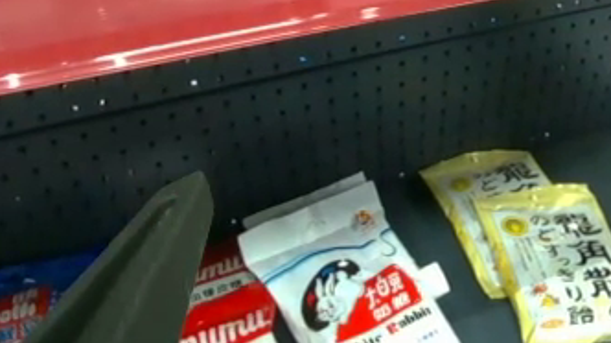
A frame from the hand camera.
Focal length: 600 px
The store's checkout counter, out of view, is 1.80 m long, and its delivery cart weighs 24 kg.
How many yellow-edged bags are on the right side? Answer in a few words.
Two bags
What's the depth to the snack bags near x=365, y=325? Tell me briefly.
Depth: 0.508 m.
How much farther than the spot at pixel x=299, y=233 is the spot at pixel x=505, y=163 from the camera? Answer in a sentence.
It's 0.100 m deeper.
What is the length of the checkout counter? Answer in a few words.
1.80 m
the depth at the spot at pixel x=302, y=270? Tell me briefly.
Around 0.543 m.
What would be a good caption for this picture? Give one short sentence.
Colorful bags of Asian candy rest on a dark shelf with a perforated back.
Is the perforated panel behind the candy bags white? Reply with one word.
No
